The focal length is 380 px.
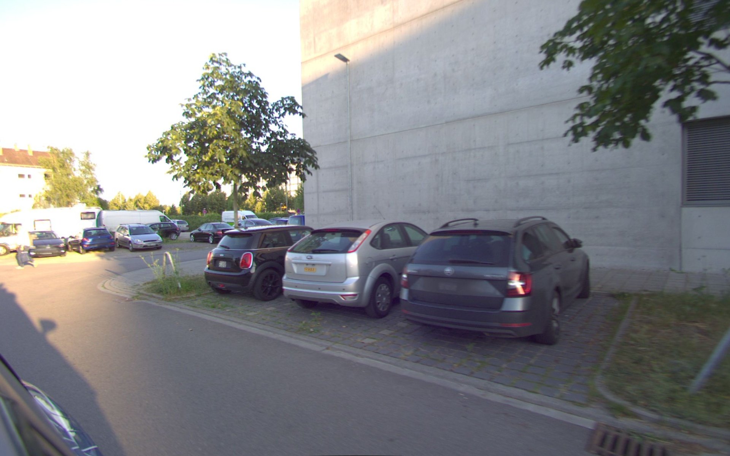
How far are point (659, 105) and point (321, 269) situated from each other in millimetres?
4372

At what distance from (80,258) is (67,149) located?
40.7 meters

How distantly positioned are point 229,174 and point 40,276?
9574 mm

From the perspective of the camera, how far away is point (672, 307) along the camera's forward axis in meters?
5.34

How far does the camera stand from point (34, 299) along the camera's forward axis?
28.0ft

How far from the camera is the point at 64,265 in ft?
55.8

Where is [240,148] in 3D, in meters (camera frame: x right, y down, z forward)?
(-2.90, -1.85, 9.26)

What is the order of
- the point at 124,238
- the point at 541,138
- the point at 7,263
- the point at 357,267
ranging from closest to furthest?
the point at 357,267
the point at 541,138
the point at 7,263
the point at 124,238

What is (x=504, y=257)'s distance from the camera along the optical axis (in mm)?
3970

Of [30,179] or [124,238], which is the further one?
[30,179]

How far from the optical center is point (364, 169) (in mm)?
13811

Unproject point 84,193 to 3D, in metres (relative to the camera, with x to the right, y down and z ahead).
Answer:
(-36.26, -4.18, 50.01)

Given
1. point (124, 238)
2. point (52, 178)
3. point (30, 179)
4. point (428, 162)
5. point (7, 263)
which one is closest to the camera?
point (428, 162)

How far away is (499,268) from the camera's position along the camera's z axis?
12.8 feet

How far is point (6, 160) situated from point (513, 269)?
73.4 m

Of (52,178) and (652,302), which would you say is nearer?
(652,302)

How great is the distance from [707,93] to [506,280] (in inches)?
105

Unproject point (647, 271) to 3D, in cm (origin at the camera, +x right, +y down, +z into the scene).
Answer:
(633, 96, 832)

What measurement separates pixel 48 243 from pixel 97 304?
16536mm

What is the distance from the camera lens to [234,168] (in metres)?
9.23

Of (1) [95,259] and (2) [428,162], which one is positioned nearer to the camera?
(2) [428,162]

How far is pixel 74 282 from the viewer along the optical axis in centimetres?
1146

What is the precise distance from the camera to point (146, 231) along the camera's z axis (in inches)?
968
